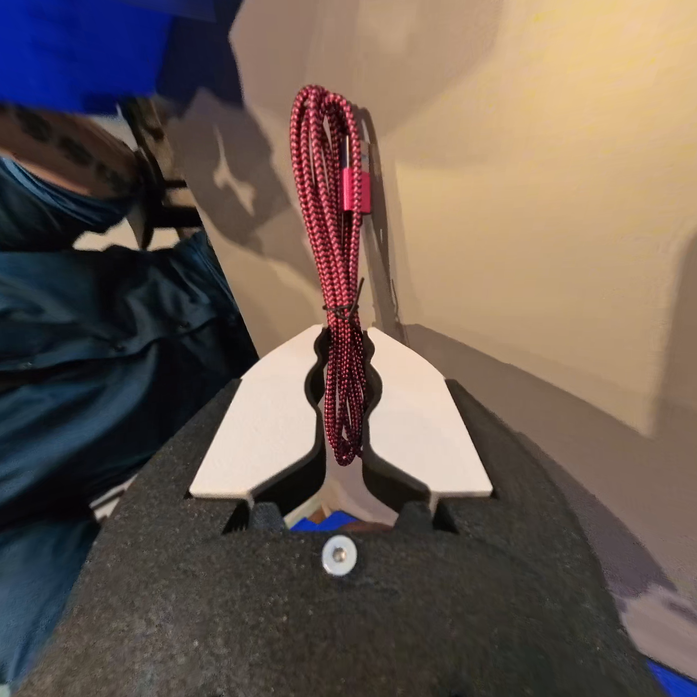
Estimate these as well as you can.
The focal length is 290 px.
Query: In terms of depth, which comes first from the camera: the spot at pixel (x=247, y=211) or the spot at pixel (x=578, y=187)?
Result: The spot at pixel (x=578, y=187) is closer.
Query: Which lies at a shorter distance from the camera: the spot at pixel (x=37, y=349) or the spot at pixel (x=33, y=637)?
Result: The spot at pixel (x=33, y=637).
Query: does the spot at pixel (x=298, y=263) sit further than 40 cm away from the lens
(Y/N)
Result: N
